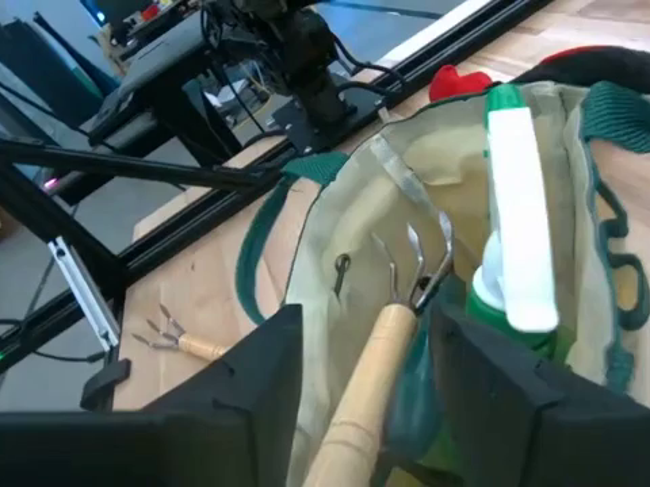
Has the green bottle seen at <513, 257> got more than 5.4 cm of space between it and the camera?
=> yes
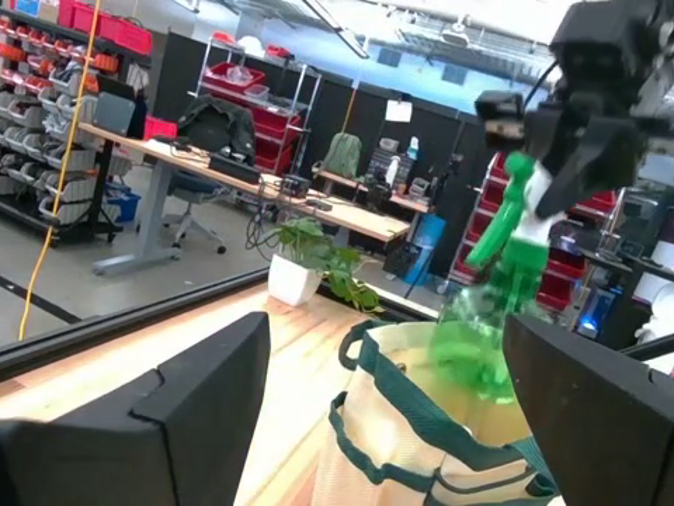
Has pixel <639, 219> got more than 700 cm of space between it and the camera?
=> no
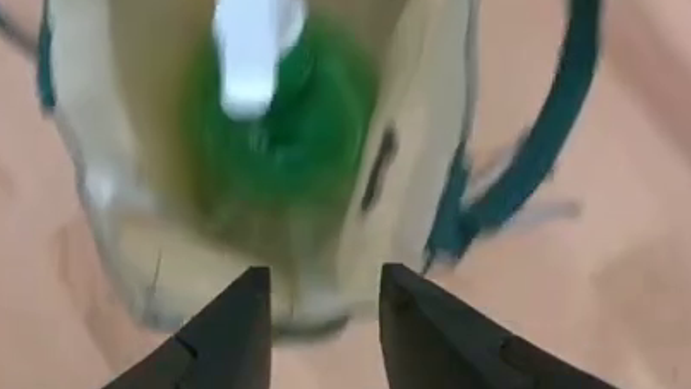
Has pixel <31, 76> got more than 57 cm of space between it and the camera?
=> no
